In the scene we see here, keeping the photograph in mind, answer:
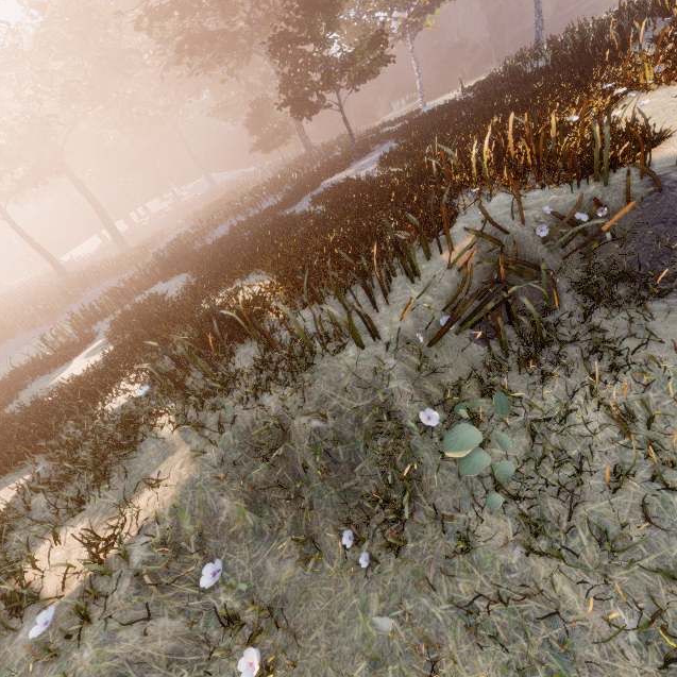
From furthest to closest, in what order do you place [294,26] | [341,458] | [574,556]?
[294,26]
[341,458]
[574,556]

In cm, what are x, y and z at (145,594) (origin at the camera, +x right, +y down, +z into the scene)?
(-217, 287, 381)

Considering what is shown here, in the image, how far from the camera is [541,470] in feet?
12.5

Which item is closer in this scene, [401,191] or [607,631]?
[607,631]

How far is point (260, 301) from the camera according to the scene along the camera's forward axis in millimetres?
8073

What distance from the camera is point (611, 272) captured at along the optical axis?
211 inches

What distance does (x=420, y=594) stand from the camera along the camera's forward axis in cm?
339

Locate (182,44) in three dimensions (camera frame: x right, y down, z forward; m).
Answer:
(-11.34, -21.33, 24.61)

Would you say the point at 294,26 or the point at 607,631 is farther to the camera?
the point at 294,26

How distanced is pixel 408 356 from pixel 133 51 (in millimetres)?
47633

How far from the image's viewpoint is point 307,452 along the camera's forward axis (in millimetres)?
4411

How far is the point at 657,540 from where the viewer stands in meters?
2.95

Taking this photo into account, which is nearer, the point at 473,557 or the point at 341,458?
the point at 473,557

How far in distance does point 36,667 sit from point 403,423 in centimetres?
448

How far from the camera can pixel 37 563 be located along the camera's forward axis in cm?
462

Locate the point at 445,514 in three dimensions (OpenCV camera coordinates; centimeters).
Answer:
(119, 196, 377)

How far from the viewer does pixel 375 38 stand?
18.5 metres

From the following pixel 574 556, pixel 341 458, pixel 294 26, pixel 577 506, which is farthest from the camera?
pixel 294 26

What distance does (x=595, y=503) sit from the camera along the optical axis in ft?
11.0

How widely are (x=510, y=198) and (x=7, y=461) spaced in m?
12.1

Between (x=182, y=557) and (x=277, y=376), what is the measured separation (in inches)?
104

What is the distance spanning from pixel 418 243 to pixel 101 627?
760 cm

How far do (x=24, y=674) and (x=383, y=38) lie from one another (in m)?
24.5
